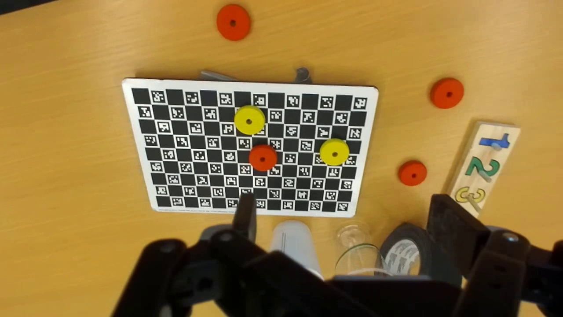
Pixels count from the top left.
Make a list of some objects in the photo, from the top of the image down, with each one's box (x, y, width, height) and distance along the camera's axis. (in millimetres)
1. red disc: [216, 4, 35, 37]; 356 mm
2. black and white checkerboard: [123, 78, 255, 139]; 426 mm
3. red disc: [430, 78, 34, 31]; 388 mm
4. yellow disc: [234, 105, 31, 30]; 393 mm
5. wooden number board: [449, 122, 71, 95]; 418 mm
6. yellow disc: [320, 139, 30, 27]; 409 mm
7. red disc: [249, 144, 28, 28]; 420 mm
8. red disc: [398, 161, 29, 25]; 440 mm
9. white plastic cup: [271, 220, 52, 59]; 442 mm
10. black tape roll: [380, 223, 82, 64]; 474 mm

